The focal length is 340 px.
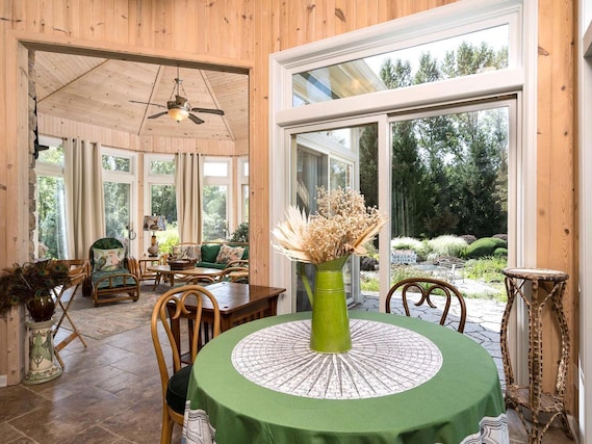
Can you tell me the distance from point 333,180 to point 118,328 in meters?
3.32

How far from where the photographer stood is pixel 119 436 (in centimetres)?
215

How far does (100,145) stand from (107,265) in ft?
9.10

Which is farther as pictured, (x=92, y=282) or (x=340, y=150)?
(x=92, y=282)

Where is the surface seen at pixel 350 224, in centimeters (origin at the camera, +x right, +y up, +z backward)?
(20, -1, -124)

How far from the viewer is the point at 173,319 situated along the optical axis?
2.17 metres

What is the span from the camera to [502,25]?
2313mm

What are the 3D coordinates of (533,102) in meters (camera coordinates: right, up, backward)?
(1.52, 0.77, -2.13)

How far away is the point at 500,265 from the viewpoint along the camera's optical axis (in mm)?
2378

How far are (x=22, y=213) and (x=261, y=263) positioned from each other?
2.03 metres

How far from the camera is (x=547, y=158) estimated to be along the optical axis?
211 cm

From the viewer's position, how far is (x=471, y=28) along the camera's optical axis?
2408mm

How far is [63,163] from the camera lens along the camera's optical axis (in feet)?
22.2

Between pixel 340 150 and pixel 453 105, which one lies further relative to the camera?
pixel 340 150

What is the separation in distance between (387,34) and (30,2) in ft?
9.76

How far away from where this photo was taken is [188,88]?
22.8ft

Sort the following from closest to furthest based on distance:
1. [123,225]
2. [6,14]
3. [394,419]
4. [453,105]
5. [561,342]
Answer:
[394,419] → [561,342] → [453,105] → [6,14] → [123,225]

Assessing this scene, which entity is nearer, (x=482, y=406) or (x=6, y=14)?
(x=482, y=406)

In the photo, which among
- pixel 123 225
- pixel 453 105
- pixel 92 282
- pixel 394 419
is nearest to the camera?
pixel 394 419

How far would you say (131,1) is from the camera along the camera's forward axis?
310cm

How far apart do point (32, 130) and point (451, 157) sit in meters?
3.65

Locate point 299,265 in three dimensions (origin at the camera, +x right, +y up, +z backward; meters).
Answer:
(0.02, -0.19, -1.47)

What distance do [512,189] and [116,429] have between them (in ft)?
10.0
